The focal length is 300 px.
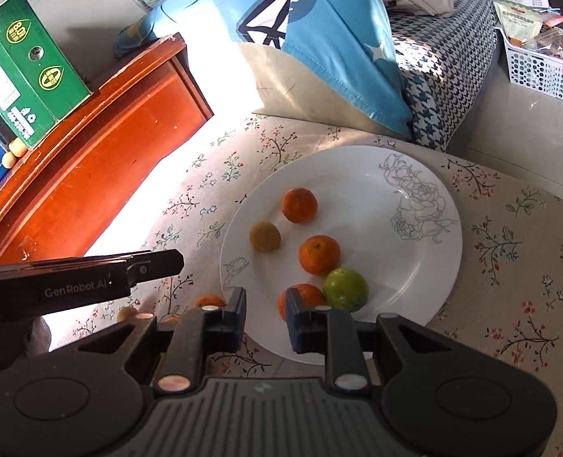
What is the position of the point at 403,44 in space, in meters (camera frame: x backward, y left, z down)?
(-0.340, -0.176, -0.255)

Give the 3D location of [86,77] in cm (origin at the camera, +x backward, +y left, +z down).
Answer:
(-57.9, 49.1, -38.9)

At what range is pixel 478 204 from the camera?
21.6 cm

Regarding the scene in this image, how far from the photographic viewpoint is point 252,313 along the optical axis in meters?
0.229

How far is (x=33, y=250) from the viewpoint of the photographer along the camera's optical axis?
0.334 metres

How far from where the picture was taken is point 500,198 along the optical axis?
0.209 metres

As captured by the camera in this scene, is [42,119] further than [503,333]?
Yes

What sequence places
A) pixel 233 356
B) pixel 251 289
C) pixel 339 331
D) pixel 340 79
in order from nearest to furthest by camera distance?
pixel 339 331 < pixel 233 356 < pixel 251 289 < pixel 340 79

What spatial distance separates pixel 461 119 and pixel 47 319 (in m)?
0.831

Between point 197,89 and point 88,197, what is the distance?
249 mm

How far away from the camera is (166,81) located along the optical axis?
1.326ft

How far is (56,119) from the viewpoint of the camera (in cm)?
28.9

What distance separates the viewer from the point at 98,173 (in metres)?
0.379

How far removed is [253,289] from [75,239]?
32.4cm

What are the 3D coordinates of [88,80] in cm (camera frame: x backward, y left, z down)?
(-58.4, 48.6, -38.0)

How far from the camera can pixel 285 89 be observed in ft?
1.118

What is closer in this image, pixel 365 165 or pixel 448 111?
pixel 365 165

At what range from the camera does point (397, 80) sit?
10.75 inches

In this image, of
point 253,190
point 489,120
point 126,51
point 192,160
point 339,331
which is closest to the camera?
point 339,331

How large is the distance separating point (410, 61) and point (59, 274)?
41.7 centimetres

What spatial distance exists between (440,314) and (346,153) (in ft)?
0.575

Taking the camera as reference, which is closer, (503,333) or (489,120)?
(503,333)
